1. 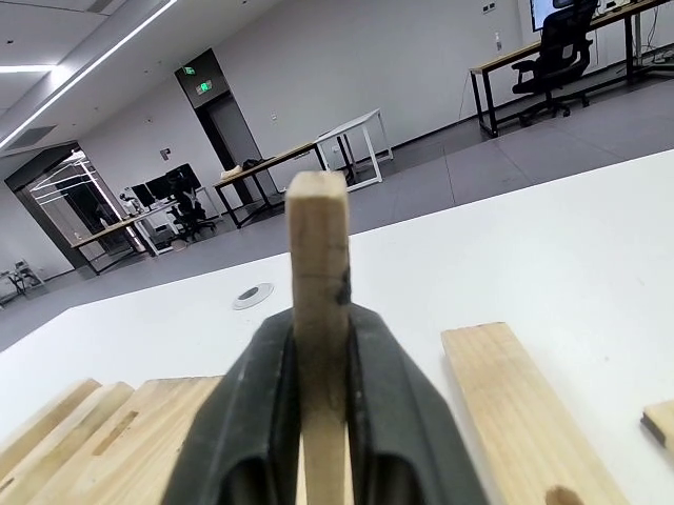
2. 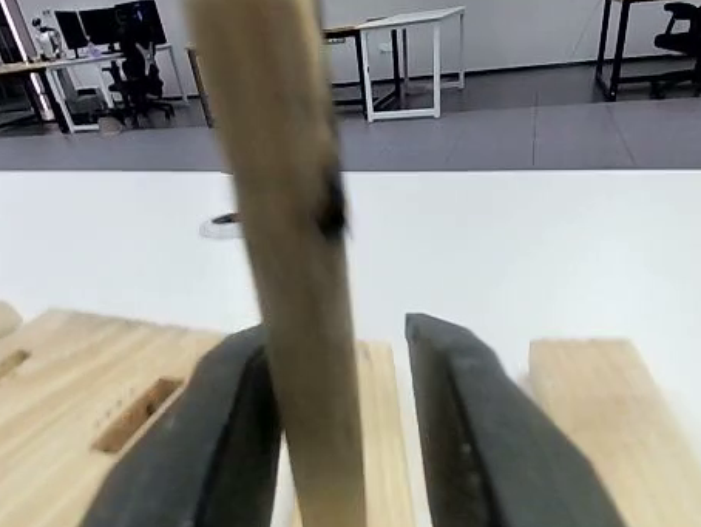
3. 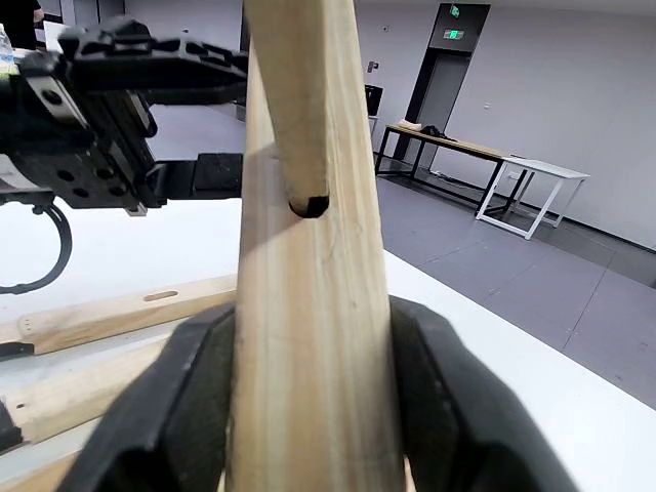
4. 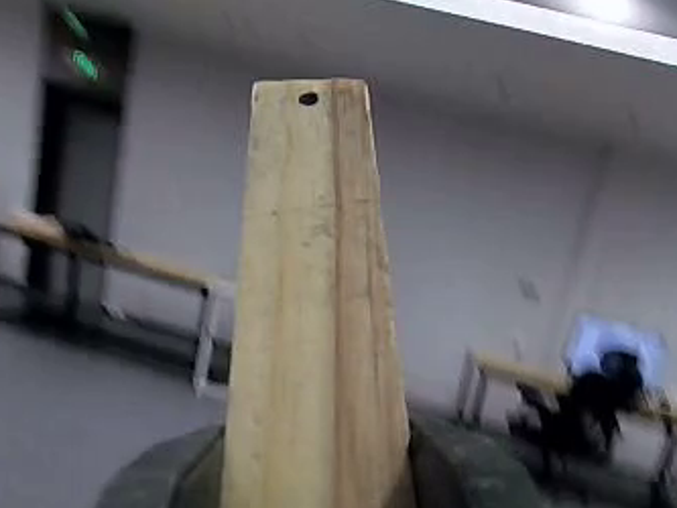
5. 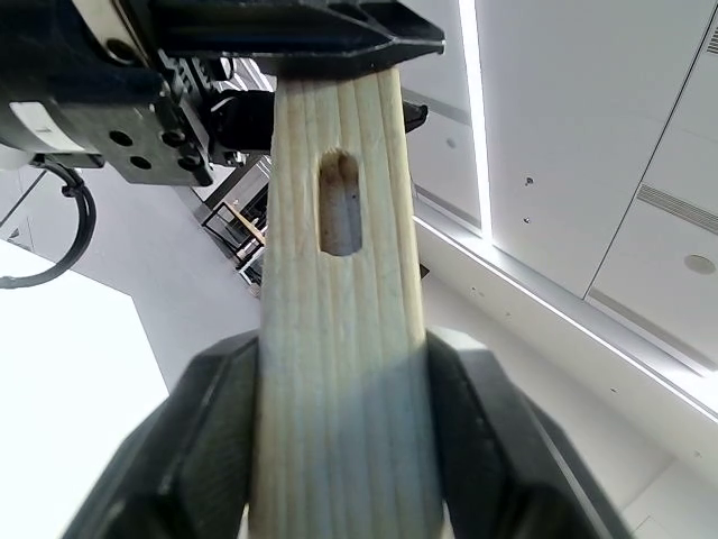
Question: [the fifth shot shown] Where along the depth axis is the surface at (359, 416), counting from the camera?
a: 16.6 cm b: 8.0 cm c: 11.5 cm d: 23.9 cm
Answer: b

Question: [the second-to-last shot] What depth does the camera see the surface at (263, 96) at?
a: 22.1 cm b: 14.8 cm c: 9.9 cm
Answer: b

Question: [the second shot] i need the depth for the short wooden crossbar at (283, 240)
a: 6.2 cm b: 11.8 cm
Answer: a

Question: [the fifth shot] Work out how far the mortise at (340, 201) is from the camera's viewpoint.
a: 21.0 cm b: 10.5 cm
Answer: b

